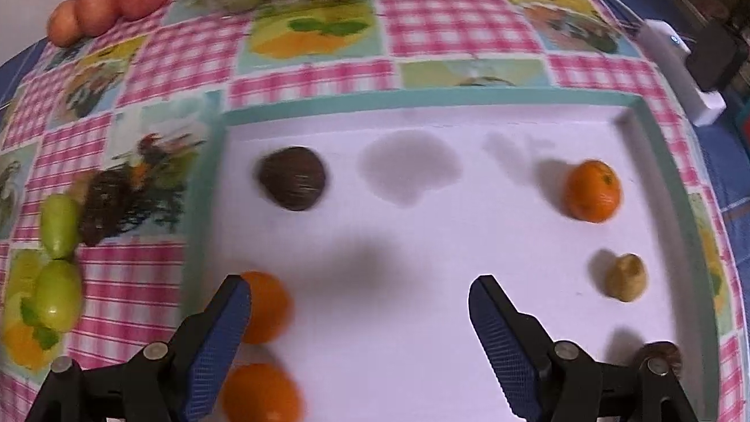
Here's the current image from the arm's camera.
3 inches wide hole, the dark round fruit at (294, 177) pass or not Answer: Yep.
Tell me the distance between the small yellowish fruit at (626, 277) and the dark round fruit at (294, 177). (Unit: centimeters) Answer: Around 17.7 centimeters.
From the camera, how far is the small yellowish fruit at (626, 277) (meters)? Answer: Around 0.134 meters.
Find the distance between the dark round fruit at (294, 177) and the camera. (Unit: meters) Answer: The depth is 0.168 meters.
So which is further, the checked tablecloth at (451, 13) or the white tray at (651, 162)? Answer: The checked tablecloth, I'd say.
